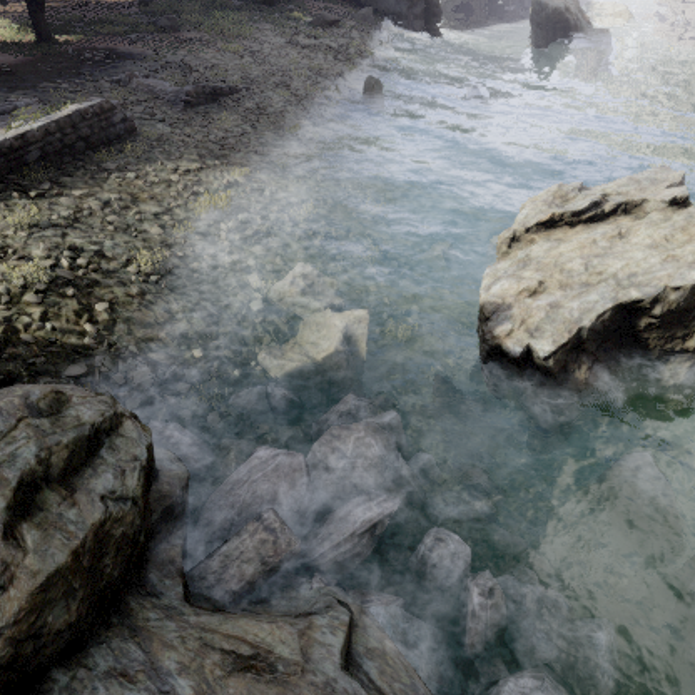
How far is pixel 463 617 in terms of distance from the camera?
4.17m

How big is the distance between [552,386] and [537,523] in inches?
57.3

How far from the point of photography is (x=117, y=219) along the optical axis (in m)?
7.94

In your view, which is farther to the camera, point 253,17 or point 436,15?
point 436,15

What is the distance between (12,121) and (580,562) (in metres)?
10.6

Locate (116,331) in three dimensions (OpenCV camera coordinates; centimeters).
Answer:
(-260, -17, 608)

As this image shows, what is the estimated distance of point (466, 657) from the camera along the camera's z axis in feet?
13.9

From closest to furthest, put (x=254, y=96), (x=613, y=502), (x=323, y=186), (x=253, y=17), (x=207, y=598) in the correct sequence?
1. (x=207, y=598)
2. (x=613, y=502)
3. (x=323, y=186)
4. (x=254, y=96)
5. (x=253, y=17)

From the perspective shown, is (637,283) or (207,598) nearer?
(207,598)

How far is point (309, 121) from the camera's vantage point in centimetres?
1330

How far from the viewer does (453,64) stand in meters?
23.3

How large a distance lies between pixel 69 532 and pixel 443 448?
4.24m

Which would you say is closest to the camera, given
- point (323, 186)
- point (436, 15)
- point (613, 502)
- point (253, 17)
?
point (613, 502)

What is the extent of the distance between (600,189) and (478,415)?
160 inches

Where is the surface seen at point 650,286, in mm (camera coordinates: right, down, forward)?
(3086, -610, 5399)

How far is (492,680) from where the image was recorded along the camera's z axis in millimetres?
3871

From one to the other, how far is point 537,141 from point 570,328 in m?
12.7

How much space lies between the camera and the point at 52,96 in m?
10.8

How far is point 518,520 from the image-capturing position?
567 centimetres

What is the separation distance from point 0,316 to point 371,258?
5435mm

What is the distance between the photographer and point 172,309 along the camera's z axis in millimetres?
6738

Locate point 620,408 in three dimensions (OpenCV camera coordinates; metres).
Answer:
(3.31, 0.75, 6.39)

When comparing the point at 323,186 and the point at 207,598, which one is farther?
the point at 323,186
